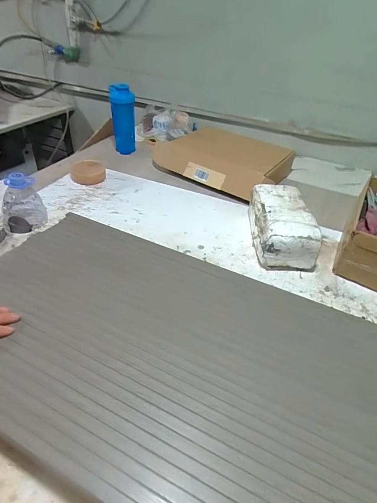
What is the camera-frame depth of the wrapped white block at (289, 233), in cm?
73.9
